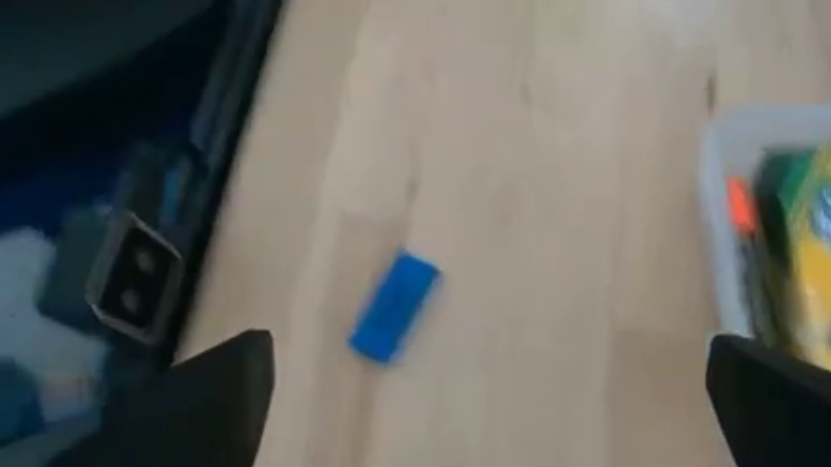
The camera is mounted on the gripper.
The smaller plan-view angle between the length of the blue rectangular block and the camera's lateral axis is 63 degrees.
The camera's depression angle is 62 degrees.
